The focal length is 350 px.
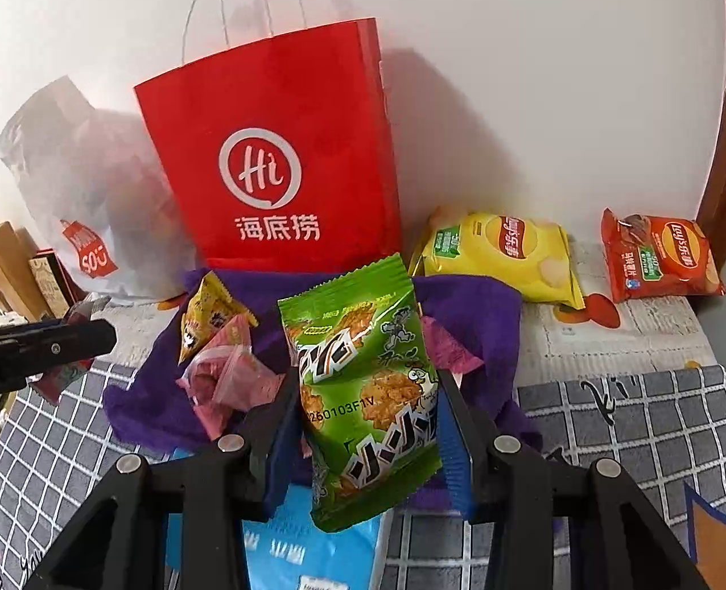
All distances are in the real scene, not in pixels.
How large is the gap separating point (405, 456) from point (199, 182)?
32.7 centimetres

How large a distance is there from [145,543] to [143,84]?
1.166 feet

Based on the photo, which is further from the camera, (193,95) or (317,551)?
(193,95)

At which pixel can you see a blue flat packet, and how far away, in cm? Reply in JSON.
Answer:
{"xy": [311, 567], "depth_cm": 14.8}

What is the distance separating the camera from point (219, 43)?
0.998ft

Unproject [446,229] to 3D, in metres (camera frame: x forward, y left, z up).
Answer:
(0.370, -0.091, 0.072)

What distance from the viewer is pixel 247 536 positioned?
0.532ft

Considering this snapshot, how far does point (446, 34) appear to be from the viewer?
280mm

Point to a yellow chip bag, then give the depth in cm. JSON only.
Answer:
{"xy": [504, 248], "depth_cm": 35.1}

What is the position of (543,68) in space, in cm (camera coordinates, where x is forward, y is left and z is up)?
(28.2, -19.3, 24.3)

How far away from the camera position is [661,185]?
32.5cm

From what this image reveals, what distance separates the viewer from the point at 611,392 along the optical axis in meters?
0.24

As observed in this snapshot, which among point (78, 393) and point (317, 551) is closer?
point (317, 551)

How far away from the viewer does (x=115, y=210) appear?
1.039 ft

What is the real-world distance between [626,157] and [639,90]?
0.09 meters

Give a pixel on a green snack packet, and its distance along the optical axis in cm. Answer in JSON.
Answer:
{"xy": [368, 391], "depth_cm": 10.1}

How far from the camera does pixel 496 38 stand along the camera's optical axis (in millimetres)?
272

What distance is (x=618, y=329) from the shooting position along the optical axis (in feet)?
0.99

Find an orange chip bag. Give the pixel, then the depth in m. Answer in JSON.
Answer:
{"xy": [658, 260], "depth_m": 0.307}

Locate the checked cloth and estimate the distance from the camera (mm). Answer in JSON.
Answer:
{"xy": [647, 430], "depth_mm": 211}

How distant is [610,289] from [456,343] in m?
0.23

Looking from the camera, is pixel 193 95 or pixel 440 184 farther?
pixel 440 184
